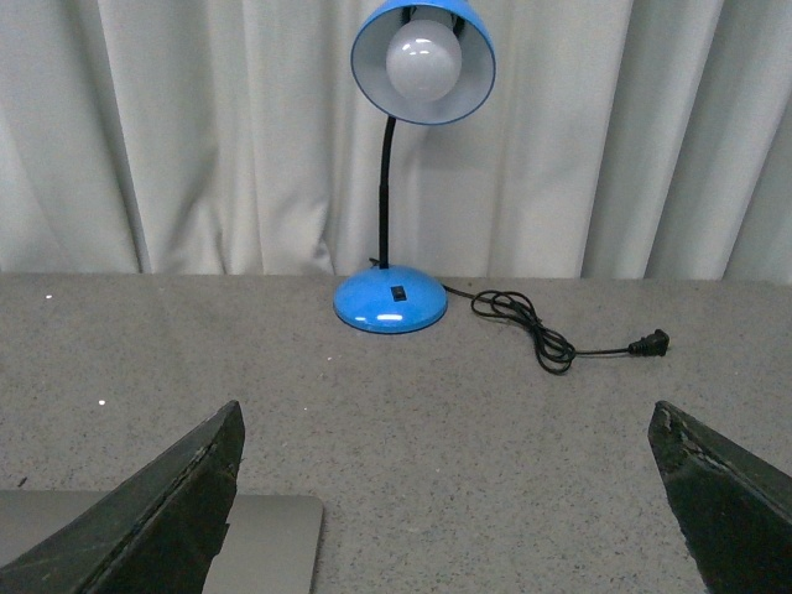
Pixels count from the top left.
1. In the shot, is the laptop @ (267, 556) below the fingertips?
Yes
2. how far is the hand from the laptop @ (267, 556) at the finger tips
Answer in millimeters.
280
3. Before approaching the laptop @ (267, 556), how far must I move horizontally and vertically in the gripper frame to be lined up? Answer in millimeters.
left: 93; down: 236
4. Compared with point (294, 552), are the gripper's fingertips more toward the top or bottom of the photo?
Top
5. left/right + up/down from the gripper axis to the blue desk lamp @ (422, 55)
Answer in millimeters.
right: 10; up: 47
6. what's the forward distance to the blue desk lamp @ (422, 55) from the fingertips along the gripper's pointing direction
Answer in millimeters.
335
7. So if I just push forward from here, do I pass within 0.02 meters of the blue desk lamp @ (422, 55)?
No
